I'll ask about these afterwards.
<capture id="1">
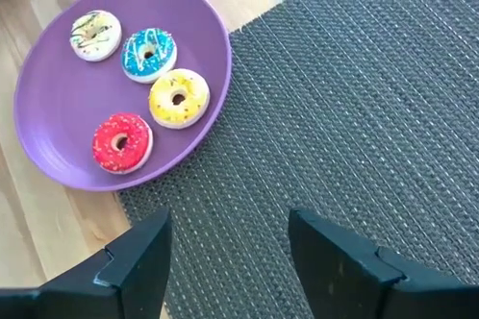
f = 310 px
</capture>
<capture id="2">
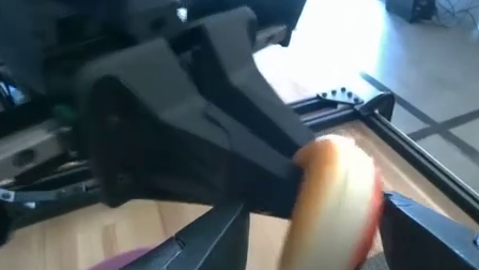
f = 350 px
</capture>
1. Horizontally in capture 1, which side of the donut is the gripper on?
Right.
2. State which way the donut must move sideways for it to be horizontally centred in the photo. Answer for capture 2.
Left.
